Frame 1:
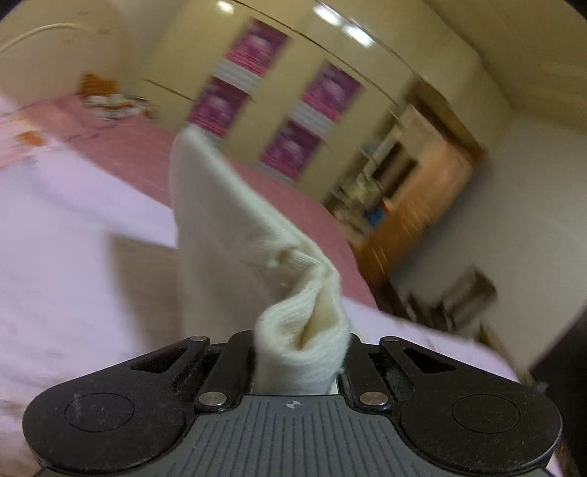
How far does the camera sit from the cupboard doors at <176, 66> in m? Somewhere near 1.71 m.
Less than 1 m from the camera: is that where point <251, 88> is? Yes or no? no
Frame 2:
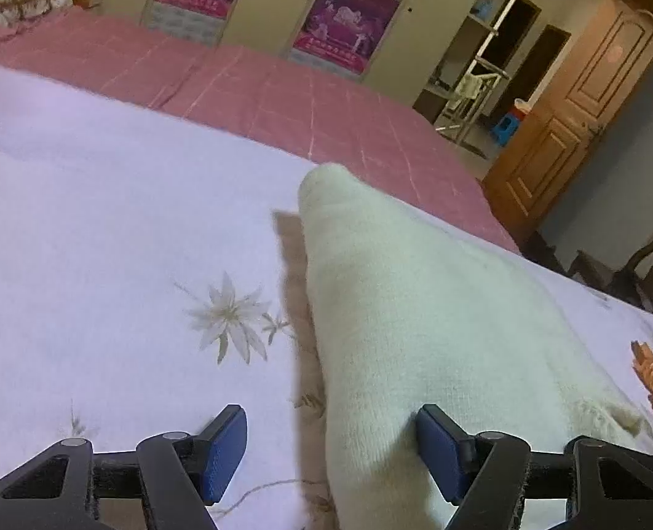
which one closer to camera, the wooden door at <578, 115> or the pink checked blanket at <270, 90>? That's the pink checked blanket.
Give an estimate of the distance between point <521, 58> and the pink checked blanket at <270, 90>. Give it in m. Close to 5.04 m.
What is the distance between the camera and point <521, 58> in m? Maybe 5.08 m.
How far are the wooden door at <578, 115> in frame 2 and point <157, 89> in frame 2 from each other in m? I get 2.65 m.
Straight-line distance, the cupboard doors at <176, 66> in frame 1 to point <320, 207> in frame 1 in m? About 1.71 m.
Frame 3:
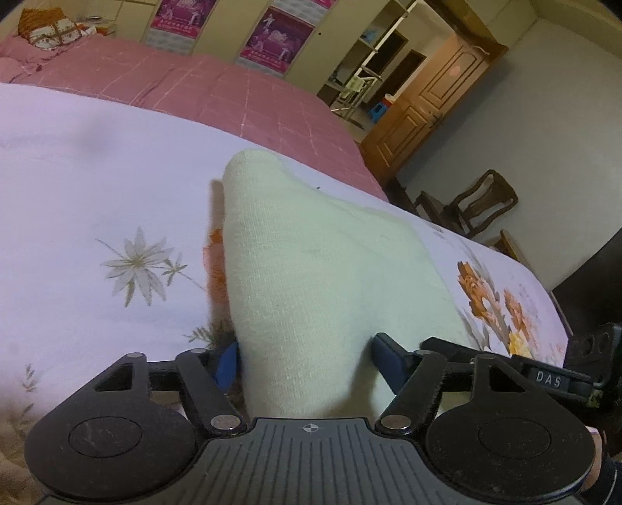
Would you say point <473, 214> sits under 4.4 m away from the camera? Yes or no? yes
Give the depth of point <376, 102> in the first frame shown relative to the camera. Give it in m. 2.11 m or so.
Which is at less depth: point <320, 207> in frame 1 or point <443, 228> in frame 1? It looks like point <320, 207> in frame 1 is nearer.
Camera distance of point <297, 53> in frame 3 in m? I'd say 1.74 m.
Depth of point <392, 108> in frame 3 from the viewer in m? I'd say 2.97 m.
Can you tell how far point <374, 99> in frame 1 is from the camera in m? Somewhere near 2.10 m.
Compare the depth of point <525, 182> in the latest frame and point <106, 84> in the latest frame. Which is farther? Point <525, 182> in the latest frame is further away.
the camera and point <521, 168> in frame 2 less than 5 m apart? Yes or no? yes
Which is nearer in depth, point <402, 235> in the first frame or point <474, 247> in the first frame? That would be point <474, 247> in the first frame.
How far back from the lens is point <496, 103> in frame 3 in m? Roughly 2.01 m from the viewpoint.
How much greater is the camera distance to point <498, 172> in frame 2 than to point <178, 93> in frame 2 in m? 2.25 m farther.
